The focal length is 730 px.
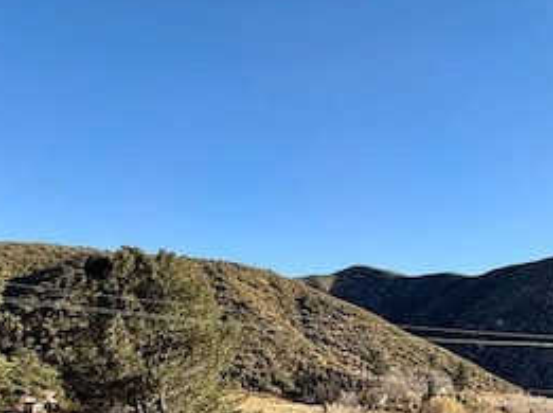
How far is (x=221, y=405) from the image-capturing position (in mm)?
33742

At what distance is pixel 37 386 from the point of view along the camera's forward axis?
29.3 m

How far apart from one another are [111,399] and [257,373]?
3550cm

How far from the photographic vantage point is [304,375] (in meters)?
67.6

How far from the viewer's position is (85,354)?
30.4 m

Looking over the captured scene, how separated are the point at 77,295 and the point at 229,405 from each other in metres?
9.04

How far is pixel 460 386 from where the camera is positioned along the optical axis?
7533 cm

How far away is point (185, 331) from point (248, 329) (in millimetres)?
37741

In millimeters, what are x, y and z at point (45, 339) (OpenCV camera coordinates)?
(-10102, 6061, 33483)

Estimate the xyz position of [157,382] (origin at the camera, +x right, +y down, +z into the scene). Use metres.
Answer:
(-4.91, 7.50, 31.05)

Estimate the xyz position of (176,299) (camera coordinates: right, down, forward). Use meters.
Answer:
(-4.15, 4.09, 31.77)

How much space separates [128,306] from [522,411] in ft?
155

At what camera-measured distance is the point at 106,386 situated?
30.9 meters

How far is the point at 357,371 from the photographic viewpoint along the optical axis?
72205 mm

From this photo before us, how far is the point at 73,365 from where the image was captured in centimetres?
3072

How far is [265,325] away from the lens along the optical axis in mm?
75055
